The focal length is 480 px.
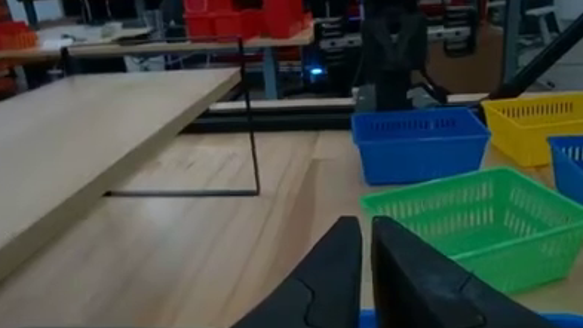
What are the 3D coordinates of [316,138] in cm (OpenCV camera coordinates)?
(3.9, -3.8, 72.7)

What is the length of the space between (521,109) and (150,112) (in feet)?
1.659

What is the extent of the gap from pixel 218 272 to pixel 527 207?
27.7 centimetres

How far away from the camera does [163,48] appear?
2.376m

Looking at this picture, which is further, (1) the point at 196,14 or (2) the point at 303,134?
(1) the point at 196,14

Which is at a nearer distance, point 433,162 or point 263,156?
point 433,162

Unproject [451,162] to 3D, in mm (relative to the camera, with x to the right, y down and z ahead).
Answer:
(184, -2, 539)

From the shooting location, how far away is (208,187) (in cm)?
59.9

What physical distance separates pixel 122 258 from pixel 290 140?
334mm

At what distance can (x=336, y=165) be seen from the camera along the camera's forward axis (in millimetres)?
629

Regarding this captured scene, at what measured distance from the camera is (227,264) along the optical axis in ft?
1.440

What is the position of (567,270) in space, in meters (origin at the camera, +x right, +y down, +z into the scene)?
(0.220, 0.085, 0.366)

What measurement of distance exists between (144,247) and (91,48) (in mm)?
2309

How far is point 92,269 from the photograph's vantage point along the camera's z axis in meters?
0.454

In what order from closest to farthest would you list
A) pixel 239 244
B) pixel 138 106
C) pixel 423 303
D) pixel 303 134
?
pixel 423 303 < pixel 138 106 < pixel 239 244 < pixel 303 134

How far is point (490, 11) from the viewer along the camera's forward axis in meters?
2.566

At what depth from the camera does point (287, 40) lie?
7.557 ft

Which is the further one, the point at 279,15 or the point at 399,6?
the point at 279,15

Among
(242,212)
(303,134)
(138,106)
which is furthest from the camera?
(303,134)

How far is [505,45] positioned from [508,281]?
2.378 meters

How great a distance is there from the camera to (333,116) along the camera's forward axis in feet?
2.517

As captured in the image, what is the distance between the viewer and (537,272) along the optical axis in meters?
0.359

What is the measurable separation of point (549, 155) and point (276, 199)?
33.2 centimetres
